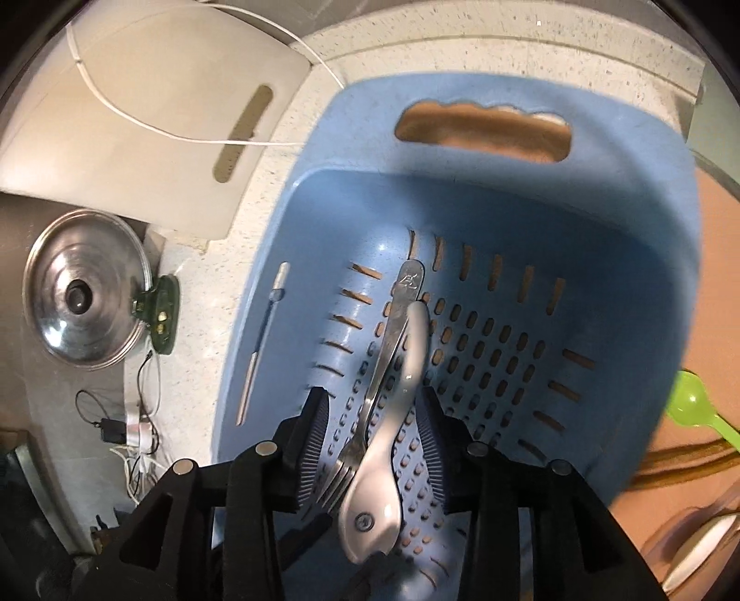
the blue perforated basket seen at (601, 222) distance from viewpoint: 0.06 m.
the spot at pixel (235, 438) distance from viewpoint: 0.16 m.
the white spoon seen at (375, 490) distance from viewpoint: 0.15 m.
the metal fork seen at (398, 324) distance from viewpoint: 0.17 m.
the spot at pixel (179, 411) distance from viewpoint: 0.35 m.
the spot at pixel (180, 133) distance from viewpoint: 0.20 m.
